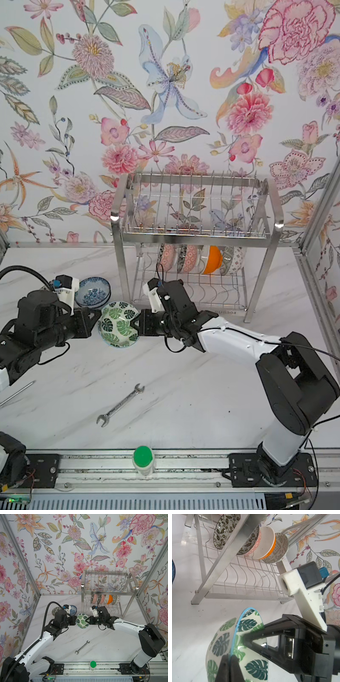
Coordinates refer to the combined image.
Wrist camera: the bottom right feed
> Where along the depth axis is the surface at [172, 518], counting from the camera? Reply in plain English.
Looking through the camera, the surface at [172, 518] is about 320 mm away.
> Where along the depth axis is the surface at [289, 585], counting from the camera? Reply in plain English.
Looking through the camera, the surface at [289, 585] is about 170 mm away.
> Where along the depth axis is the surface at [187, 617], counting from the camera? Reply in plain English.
Looking through the camera, the surface at [187, 617] is about 253 mm away.
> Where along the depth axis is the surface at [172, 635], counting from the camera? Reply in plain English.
Looking through the camera, the surface at [172, 635] is about 219 mm away.
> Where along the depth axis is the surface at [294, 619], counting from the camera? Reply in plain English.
Looking through the camera, the surface at [294, 619] is about 197 mm away.
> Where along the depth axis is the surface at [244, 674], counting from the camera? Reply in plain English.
Looking through the camera, the surface at [244, 674] is about 170 mm away.
